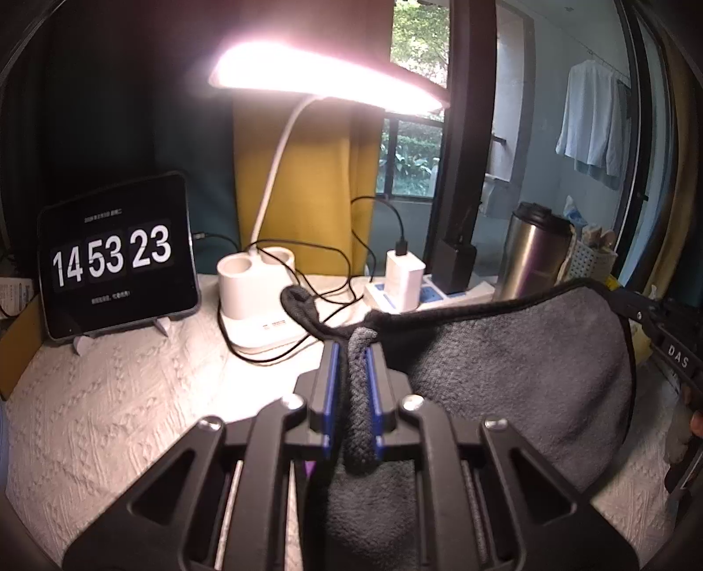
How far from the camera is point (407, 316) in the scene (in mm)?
138

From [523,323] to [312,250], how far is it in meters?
0.253

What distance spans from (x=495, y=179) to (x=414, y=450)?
2.255 metres

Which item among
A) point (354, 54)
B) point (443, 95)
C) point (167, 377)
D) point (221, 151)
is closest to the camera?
point (354, 54)

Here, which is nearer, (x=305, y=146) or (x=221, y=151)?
(x=305, y=146)

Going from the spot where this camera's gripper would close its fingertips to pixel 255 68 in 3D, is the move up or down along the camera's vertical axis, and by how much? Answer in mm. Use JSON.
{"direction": "up", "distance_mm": 134}

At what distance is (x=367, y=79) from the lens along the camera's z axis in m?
0.117

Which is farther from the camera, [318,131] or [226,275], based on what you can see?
[226,275]

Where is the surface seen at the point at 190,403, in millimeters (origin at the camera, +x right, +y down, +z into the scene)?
(-144, 108, 196)

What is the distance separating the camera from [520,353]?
133 mm

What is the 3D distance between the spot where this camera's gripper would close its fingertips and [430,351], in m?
0.043

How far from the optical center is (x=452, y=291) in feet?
1.117

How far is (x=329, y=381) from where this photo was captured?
0.295 feet

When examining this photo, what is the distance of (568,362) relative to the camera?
0.406 ft

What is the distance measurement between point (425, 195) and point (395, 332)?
2.192m

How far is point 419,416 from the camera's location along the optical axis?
0.234 ft

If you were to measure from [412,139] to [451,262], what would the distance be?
192.8cm

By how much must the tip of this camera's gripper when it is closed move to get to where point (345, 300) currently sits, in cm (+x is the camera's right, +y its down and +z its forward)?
(-0.5, -1.4, 22.3)

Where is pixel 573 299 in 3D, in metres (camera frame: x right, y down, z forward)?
(0.181, 0.012, 0.162)

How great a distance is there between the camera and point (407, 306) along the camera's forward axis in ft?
1.003

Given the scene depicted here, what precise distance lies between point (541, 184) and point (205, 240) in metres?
2.500

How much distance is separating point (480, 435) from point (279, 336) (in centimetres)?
24.1

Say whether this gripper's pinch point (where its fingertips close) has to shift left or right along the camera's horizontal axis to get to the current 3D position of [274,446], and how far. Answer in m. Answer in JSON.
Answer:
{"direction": "left", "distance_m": 0.019}

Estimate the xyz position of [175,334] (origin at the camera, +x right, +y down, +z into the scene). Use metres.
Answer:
(-0.205, 0.058, 0.266)

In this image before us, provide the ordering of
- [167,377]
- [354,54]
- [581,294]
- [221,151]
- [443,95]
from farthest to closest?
1. [221,151]
2. [167,377]
3. [581,294]
4. [443,95]
5. [354,54]

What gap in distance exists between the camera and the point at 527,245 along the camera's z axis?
26.2 centimetres

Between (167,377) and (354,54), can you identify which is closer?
(354,54)
